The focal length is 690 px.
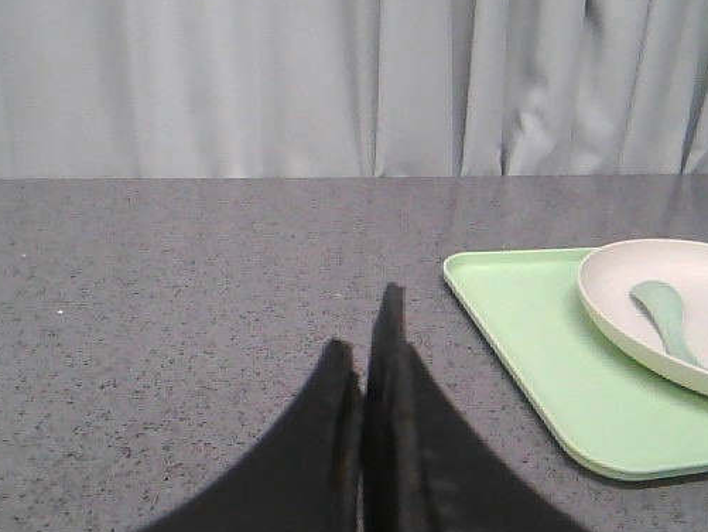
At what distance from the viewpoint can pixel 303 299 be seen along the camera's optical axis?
1.756ft

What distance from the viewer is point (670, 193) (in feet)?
2.704

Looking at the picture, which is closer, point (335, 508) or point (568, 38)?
point (335, 508)

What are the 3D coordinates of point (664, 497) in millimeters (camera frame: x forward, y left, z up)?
(369, -164, -122)

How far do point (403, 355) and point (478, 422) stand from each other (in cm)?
32.2

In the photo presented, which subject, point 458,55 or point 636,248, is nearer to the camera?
point 636,248

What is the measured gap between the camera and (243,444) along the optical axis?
1.267ft

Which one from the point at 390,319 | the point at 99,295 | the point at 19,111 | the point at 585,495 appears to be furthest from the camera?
the point at 19,111

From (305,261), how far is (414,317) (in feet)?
0.406

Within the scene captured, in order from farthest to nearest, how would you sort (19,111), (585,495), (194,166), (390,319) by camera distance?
(194,166) > (19,111) > (585,495) > (390,319)

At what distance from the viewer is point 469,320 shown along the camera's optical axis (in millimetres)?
521

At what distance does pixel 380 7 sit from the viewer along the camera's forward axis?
2.358 ft

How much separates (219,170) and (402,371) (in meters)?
0.697

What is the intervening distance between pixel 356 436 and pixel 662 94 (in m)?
0.875

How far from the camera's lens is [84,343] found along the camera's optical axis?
1.527 feet

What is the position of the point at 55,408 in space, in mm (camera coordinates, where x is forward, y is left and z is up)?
(406, 169, -80)

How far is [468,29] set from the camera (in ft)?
2.490

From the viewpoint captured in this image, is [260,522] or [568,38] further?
[568,38]

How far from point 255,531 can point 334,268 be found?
0.523 meters

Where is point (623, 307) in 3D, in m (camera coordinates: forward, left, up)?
(0.533, -0.209, -0.032)

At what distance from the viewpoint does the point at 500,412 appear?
424 millimetres

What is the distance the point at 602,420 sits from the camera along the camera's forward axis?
1.375 feet

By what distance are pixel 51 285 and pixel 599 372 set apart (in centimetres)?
40.1
